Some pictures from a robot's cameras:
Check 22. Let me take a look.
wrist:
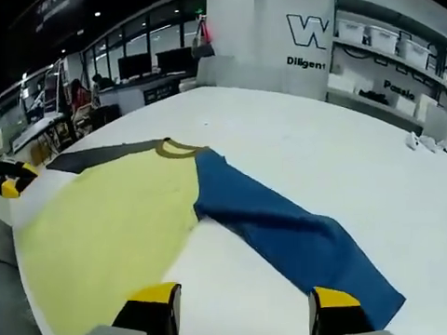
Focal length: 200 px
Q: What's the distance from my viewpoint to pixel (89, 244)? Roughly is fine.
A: That's 22 cm.
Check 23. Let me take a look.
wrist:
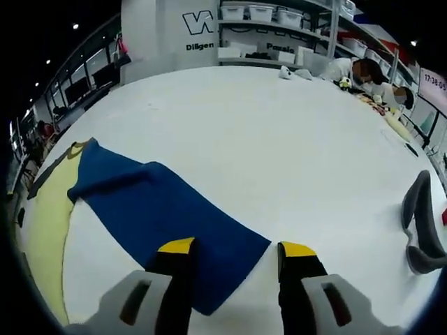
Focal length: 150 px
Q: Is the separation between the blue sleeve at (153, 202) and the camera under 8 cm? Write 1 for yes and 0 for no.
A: 0
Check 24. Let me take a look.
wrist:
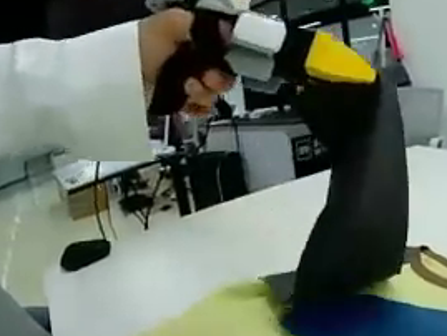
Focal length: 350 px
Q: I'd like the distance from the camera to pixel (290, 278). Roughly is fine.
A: About 40 cm.
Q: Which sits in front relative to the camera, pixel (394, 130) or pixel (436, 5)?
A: Pixel (394, 130) is nearer the lens.
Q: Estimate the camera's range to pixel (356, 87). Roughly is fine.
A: 22 cm.
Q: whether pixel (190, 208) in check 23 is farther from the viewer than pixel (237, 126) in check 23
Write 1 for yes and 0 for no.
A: 0
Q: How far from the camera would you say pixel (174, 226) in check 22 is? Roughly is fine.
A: It's roughly 25 cm from the lens.
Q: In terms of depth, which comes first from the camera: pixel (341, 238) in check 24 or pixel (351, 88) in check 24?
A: Looks like pixel (351, 88) in check 24.
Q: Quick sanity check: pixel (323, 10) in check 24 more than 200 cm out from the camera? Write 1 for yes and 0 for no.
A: 1
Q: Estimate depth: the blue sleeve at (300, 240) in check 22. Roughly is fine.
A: Somewhere near 21 cm.
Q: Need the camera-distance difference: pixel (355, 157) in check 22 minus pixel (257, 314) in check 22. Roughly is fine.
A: 24 cm farther.
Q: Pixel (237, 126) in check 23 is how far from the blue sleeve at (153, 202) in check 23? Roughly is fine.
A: Estimated: 17 cm.
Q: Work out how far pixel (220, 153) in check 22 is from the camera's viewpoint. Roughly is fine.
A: The camera is 41 cm from pixel (220, 153) in check 22.
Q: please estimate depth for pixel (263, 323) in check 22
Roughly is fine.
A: Somewhere near 14 cm.
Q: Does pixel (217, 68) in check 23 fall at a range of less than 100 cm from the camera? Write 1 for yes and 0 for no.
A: 1
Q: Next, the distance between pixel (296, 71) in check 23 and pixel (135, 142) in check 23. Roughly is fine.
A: About 84 cm apart.
